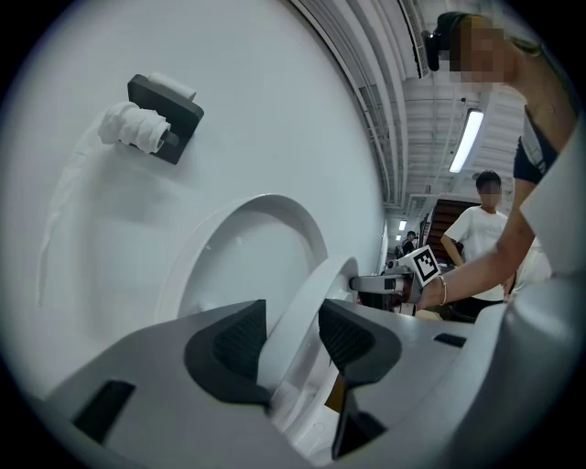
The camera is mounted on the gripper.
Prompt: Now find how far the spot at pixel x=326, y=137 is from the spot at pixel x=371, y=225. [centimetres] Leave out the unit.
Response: 168.5

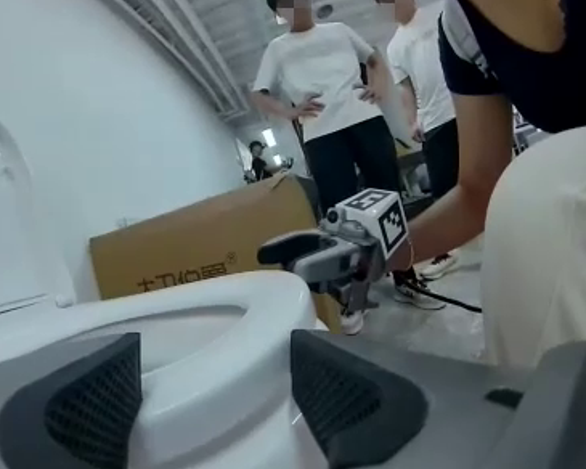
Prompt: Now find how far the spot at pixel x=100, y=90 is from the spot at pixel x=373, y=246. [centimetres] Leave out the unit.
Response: 181.9

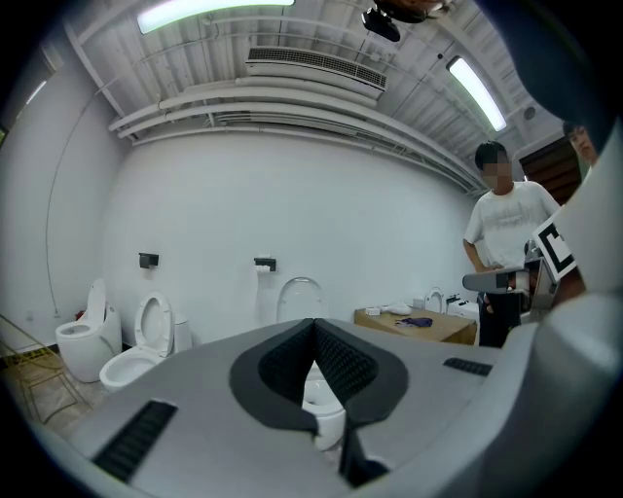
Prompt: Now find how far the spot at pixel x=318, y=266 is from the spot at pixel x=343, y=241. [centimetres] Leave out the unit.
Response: 33.5

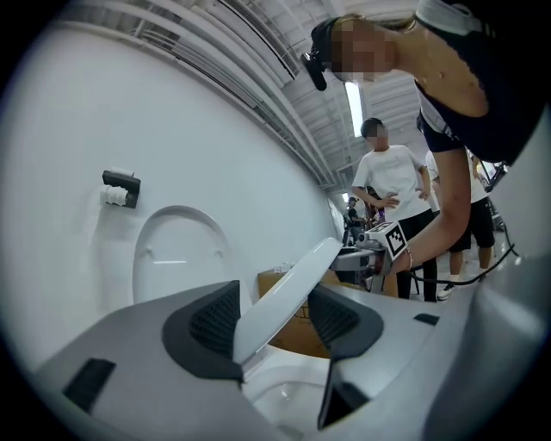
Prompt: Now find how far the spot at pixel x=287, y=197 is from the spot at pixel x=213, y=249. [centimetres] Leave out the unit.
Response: 134.5

